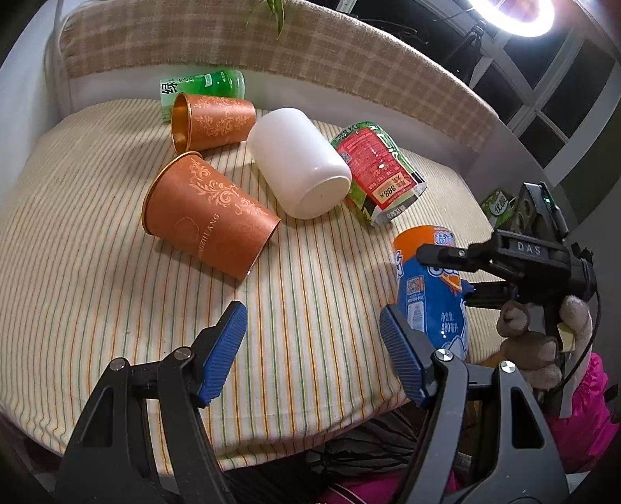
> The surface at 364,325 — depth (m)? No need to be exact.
0.20 m, roughly.
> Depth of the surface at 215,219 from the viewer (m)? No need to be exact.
Somewhere near 0.14 m.
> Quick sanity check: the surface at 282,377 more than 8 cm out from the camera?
yep
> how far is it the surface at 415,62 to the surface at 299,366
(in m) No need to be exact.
Estimated: 0.47 m.
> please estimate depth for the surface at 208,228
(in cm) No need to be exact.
Somewhere near 14 cm.
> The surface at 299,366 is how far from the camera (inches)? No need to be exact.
It's roughly 6 in from the lens.
